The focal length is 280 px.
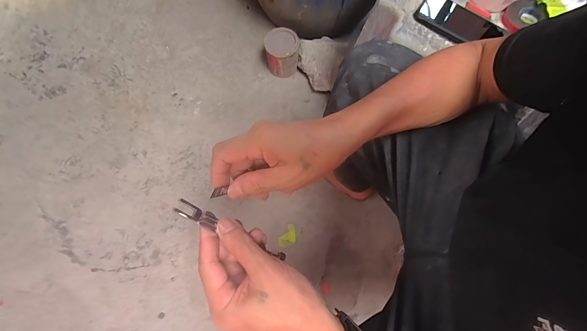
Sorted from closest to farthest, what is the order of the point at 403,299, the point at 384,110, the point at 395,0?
the point at 384,110
the point at 403,299
the point at 395,0

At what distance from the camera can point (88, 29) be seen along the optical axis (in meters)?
0.919

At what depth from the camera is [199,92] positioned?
878mm

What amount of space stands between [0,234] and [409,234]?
3.417 feet

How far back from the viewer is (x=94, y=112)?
2.812 feet

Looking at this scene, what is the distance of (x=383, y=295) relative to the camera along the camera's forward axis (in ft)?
2.379

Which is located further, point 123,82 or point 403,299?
point 123,82

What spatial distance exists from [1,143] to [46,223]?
0.294 m

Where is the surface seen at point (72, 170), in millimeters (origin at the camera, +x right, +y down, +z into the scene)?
(-648, 15, 813)

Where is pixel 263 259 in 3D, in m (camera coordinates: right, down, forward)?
(-0.026, 0.081, 0.239)

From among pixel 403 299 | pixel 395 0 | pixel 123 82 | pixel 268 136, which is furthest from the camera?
pixel 123 82

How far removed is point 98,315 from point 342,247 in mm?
670

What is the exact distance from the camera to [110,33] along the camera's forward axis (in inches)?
36.32

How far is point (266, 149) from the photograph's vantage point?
0.808ft

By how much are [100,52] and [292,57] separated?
0.635 meters

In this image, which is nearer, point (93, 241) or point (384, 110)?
point (384, 110)

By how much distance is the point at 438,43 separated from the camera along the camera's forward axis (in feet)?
1.572

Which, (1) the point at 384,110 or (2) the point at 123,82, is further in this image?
(2) the point at 123,82

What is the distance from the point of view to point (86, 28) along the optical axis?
0.919 meters

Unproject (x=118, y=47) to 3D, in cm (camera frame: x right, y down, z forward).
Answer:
(-57.7, -39.0, 91.5)

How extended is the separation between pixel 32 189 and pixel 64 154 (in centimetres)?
12.8

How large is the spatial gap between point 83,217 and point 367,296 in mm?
813

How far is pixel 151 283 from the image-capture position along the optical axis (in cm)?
74.3
